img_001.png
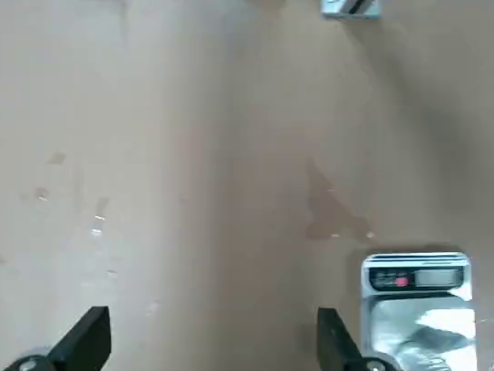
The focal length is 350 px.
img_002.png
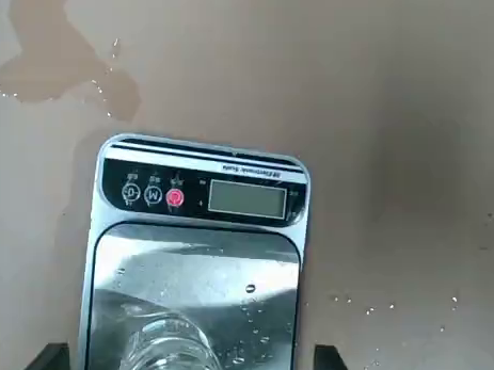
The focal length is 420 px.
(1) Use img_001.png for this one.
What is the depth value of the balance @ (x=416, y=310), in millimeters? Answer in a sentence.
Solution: From the lens, the balance @ (x=416, y=310) is about 462 millimeters away.
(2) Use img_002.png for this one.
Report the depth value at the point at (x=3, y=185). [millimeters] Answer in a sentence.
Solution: The distance between the camera and the point at (x=3, y=185) comes out to 266 millimeters.
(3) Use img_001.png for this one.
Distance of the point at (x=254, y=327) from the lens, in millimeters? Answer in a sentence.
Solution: The point at (x=254, y=327) is at a depth of 474 millimeters.
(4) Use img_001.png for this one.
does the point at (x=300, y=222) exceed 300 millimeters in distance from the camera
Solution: Yes
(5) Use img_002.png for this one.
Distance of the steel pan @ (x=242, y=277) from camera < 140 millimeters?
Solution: No
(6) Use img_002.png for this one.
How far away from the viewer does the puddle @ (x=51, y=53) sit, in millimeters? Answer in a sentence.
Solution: Seen from the camera, the puddle @ (x=51, y=53) lies at a depth of 279 millimeters.
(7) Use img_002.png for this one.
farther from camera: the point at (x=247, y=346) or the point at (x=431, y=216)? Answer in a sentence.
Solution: Of the point at (x=247, y=346) and the point at (x=431, y=216), the one farther from the camera is the point at (x=431, y=216).
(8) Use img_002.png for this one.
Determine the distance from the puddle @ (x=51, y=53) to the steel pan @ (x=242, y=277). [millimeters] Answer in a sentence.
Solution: The straight-line distance between the puddle @ (x=51, y=53) and the steel pan @ (x=242, y=277) is 199 millimeters.
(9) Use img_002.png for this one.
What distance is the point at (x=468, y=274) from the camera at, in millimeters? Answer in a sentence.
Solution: The camera sees the point at (x=468, y=274) at a depth of 349 millimeters.
